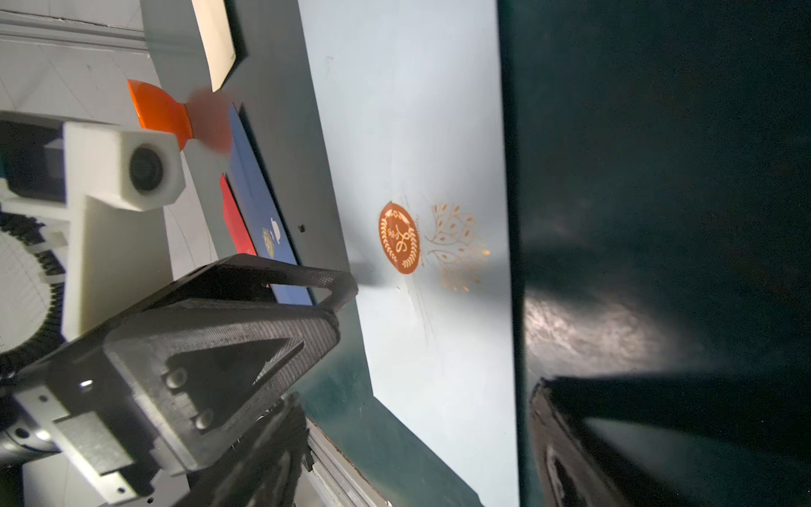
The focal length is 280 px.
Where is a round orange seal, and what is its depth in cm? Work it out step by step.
Position in the image: (395, 226)
Edge pixels: (390, 203), (408, 273)
Apparent span = sqrt((408 - 390)^2 + (273 - 203)^2) = 72 px
Real span: about 3.1 cm
Distance = focal length * real span / apparent span = 280 * 3.1 / 72 = 12.1 cm
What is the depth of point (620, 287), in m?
0.069
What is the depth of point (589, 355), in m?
0.079
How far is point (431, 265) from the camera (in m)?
0.117
